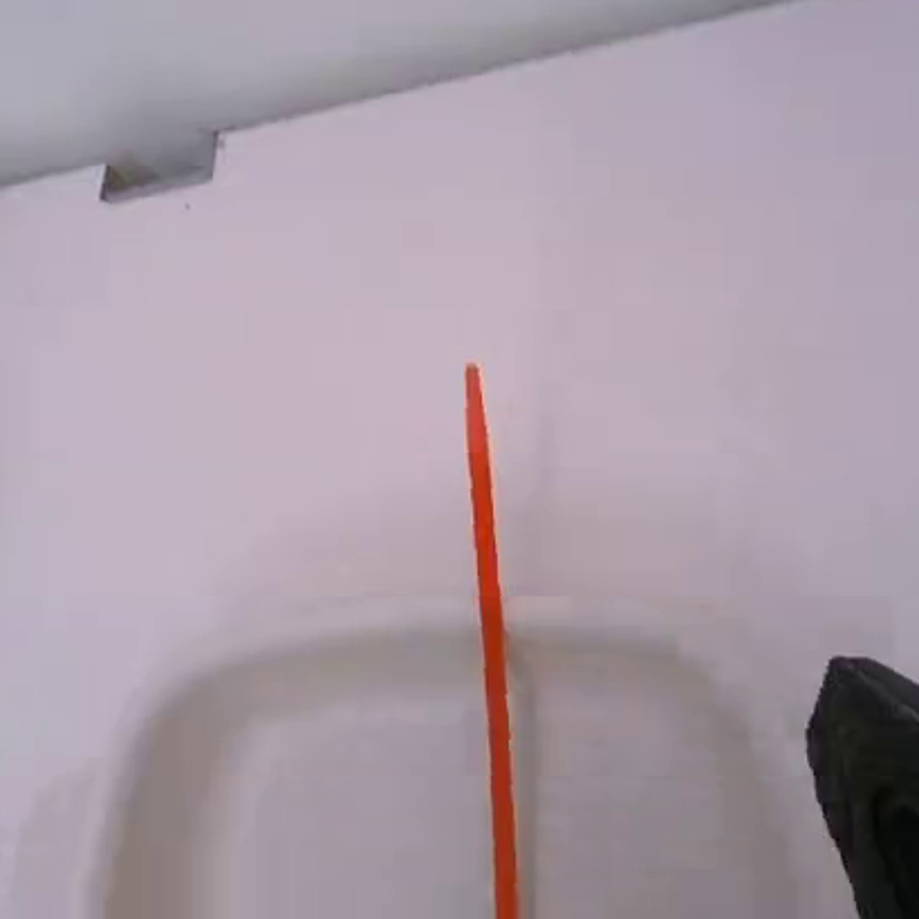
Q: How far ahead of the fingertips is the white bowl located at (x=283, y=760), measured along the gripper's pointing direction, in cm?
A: 13.2 centimetres
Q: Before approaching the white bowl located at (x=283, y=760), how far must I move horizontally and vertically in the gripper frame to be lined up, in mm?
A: left by 37 millimetres and down by 158 millimetres
